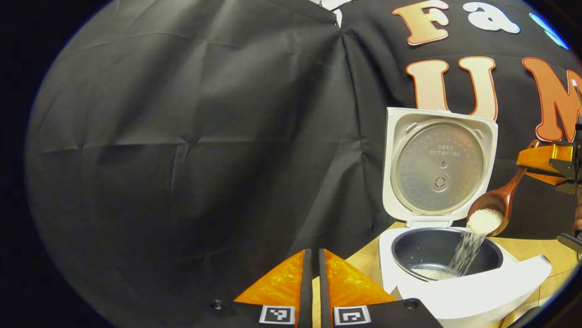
Camera distance of point <319, 162> in centimetres? Just the number. -> 74.7
How much greater is the camera distance to point <359, 170> than to point <393, 131> in centimetres? Just the number. -> 47.1
What is the distance between the camera and point <443, 88> in centimetres? Just the number. -> 45.3
Would you say point <239, 157> lies more than 100 centimetres from where the camera is? (Y/N) -> N
does the camera sit more than 110 centimetres from point <287, 257>
(Y/N) -> N
Distance, point <359, 170> to point <443, 88> in centimetres? Just the number. -> 50.0
How far is point <319, 162> away from point <202, 225> in centimetres? Just the number. -> 49.0
In three-dimensional space, how far apart are point <287, 257> and point <239, 157> in centimetres? Just the number. -> 44.1
